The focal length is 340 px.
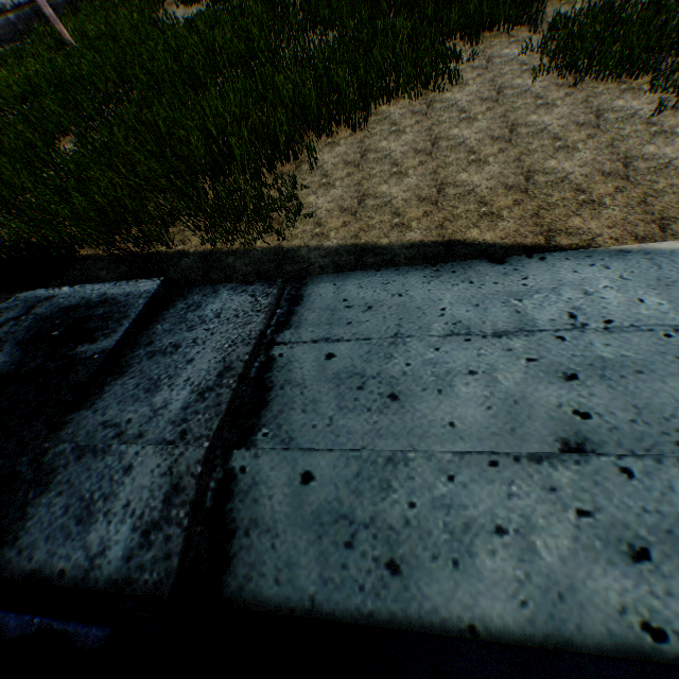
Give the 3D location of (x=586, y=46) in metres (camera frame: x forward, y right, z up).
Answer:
(4.82, 3.50, 4.16)

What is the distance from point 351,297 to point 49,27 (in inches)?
707

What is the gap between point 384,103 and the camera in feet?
18.2

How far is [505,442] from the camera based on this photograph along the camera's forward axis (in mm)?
2035

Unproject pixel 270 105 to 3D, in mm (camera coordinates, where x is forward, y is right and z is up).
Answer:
(6074, -1243, 4186)

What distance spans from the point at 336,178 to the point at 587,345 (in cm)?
377

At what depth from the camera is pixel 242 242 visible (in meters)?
4.37

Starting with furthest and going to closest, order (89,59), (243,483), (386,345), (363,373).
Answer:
(89,59), (386,345), (363,373), (243,483)

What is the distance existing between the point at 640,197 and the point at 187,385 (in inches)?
192

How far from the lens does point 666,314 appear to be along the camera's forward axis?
255 centimetres

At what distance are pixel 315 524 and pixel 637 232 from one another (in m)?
3.97

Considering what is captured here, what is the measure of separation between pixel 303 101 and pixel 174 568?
237 inches

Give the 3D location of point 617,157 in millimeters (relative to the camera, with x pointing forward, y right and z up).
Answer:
(3887, 3188, 2083)

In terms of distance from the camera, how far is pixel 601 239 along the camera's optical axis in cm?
339

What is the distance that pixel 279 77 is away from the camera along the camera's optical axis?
19.5ft

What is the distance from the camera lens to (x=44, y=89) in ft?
30.7

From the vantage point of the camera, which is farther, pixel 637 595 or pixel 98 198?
pixel 98 198

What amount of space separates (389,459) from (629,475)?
4.17 feet

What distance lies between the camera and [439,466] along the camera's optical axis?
2.03 m

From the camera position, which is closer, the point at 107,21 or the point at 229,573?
the point at 229,573

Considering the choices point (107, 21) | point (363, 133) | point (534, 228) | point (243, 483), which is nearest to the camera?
point (243, 483)

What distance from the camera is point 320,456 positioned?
2209 millimetres

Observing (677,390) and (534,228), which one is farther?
(534,228)
